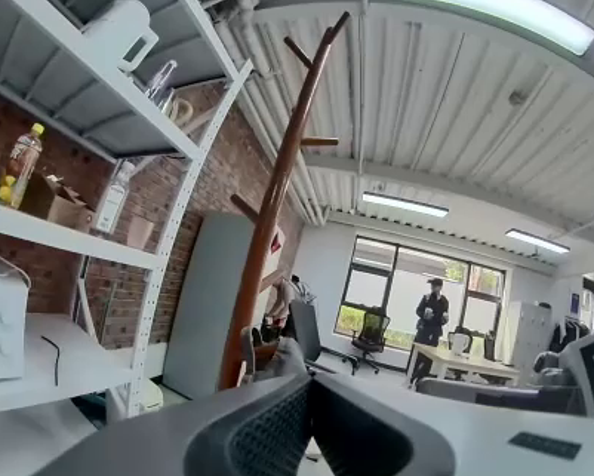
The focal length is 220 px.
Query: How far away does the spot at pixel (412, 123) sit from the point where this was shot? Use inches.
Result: About 77.3 inches.
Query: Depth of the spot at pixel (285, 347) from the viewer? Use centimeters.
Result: About 28.2 centimeters.
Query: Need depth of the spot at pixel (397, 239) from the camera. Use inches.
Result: About 162.8 inches.
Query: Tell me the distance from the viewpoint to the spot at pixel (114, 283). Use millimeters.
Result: About 1098 millimeters.
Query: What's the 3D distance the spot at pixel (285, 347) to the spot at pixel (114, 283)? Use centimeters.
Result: About 133.9 centimeters.
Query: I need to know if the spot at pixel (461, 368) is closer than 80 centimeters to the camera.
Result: No.
